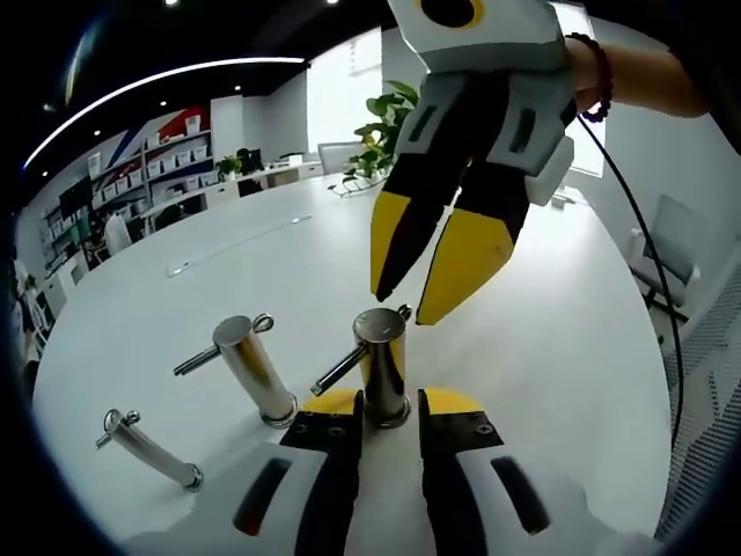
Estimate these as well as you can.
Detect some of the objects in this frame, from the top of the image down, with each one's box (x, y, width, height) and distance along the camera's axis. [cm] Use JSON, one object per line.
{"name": "green leafy plant", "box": [343, 81, 76, 102], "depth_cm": 63.1}
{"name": "gray office chair", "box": [317, 141, 47, 34], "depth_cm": 151.3}
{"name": "green leafy plant", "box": [215, 155, 27, 25], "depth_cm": 244.7}

